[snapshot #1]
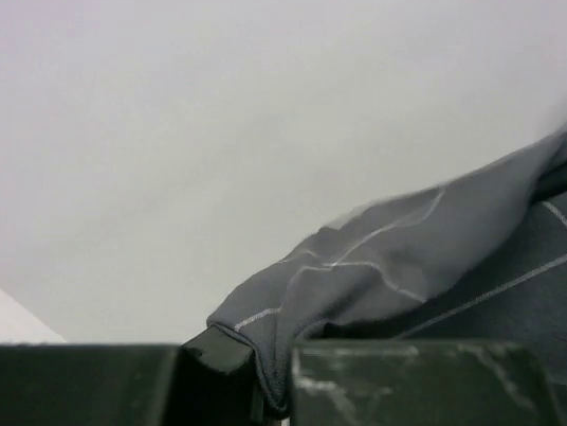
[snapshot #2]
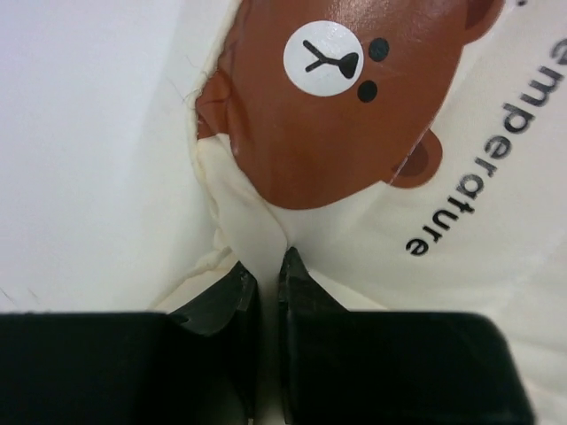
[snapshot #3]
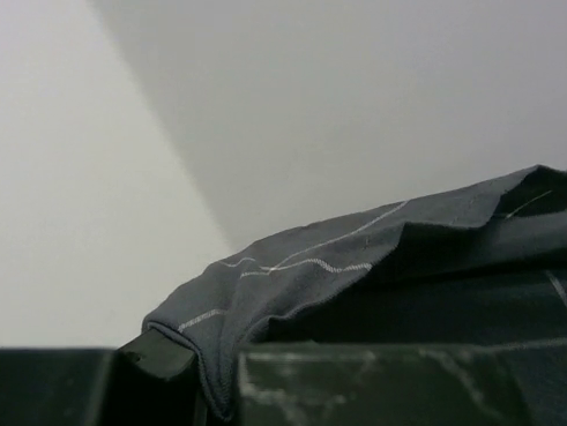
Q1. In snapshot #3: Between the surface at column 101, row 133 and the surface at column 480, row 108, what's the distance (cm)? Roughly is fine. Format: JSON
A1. {"estimate_cm": 43}

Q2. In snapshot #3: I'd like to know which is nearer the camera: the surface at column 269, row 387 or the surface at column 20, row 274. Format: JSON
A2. {"estimate": "surface at column 269, row 387"}

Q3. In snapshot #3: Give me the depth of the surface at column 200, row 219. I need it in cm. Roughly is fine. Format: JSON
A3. {"estimate_cm": 60}

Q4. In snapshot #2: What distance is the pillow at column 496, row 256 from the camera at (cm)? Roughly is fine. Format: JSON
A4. {"estimate_cm": 16}

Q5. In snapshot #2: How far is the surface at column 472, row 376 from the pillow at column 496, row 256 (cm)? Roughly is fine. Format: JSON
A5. {"estimate_cm": 16}

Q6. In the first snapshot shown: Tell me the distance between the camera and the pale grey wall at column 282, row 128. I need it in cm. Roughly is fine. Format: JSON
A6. {"estimate_cm": 54}

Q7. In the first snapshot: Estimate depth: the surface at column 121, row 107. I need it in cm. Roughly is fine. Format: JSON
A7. {"estimate_cm": 52}

